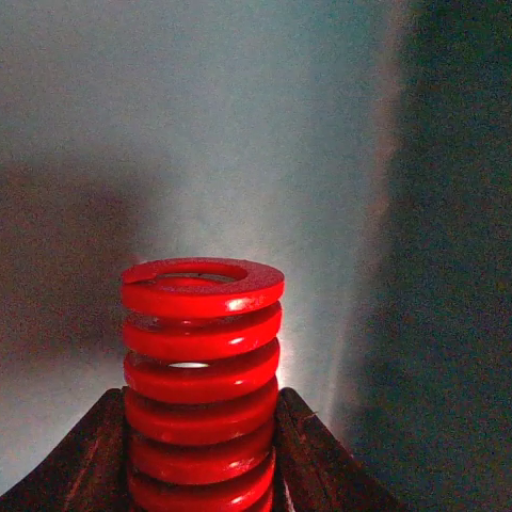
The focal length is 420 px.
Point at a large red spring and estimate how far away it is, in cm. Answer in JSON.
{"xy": [204, 322], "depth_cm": 7.1}
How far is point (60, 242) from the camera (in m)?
0.11
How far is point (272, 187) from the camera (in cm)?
11.5
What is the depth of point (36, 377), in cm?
11.3
